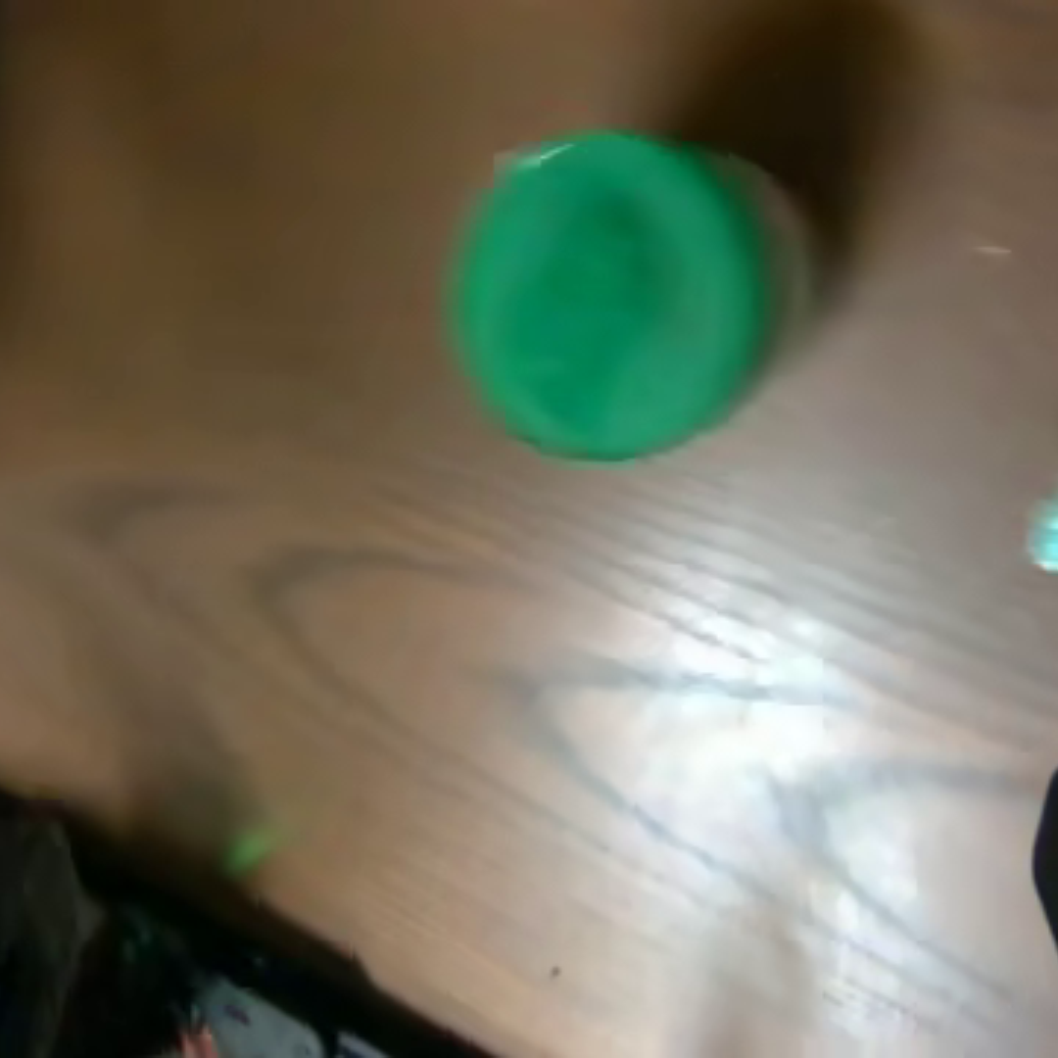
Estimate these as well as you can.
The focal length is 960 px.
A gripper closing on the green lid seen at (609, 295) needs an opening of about 6 cm.
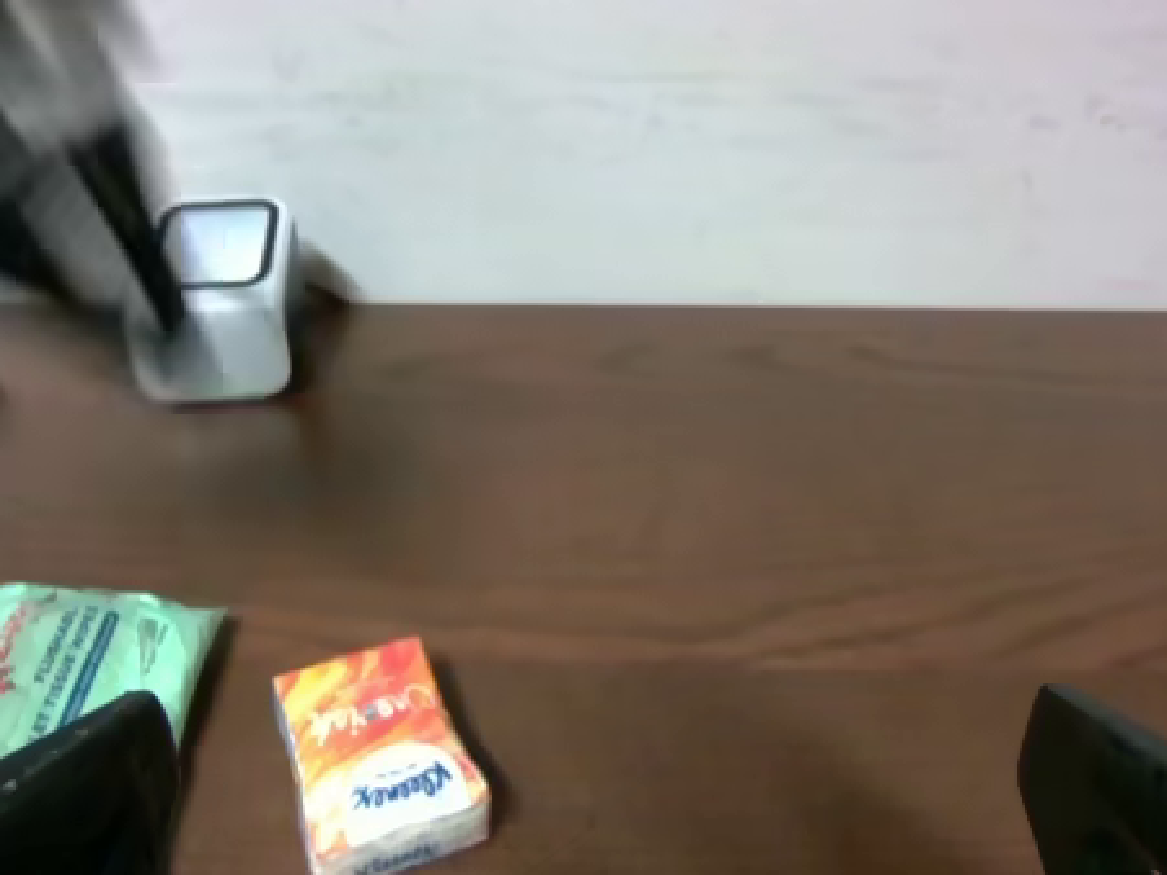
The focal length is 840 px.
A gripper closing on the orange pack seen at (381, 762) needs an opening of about 5 cm.
